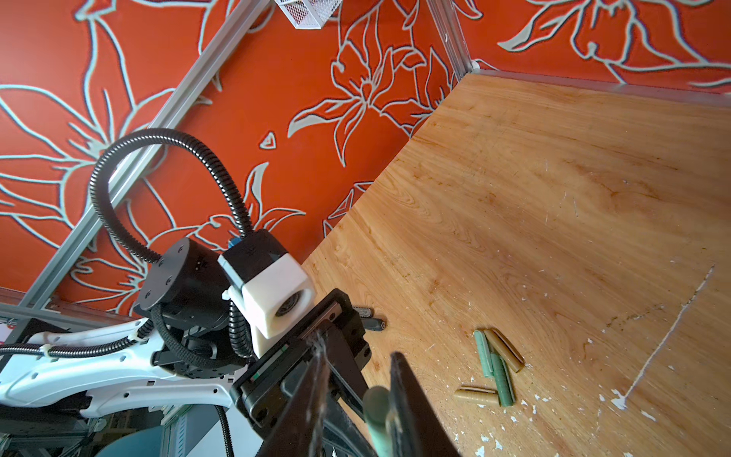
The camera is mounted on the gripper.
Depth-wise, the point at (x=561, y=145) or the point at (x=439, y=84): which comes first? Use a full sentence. Comparing how far the point at (x=561, y=145) and the point at (x=439, y=84) are from the camera, the nearer is the point at (x=561, y=145).
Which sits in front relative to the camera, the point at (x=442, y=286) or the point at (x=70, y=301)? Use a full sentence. When the point at (x=442, y=286) and the point at (x=70, y=301) are compared by distance to the camera, the closer is the point at (x=442, y=286).
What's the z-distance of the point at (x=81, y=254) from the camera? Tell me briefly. The depth of the point at (x=81, y=254) is 52.2cm.
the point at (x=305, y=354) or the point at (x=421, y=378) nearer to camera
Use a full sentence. Depth-wise, of the point at (x=305, y=354) and the point at (x=421, y=378), the nearer is the point at (x=305, y=354).
